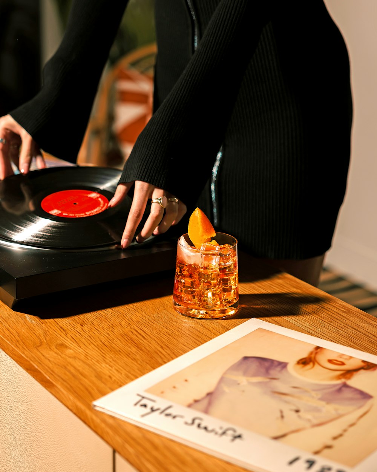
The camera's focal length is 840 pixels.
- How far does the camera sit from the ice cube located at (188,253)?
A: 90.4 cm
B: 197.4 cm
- A
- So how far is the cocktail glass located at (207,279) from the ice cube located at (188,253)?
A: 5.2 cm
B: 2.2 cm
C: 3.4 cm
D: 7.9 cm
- C
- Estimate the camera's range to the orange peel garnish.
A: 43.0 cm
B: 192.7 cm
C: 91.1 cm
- C
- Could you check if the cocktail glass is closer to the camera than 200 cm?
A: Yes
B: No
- A
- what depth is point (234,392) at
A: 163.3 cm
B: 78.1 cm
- B
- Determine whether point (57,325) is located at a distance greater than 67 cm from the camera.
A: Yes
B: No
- A
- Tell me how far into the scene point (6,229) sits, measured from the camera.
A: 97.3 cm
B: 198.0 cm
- A
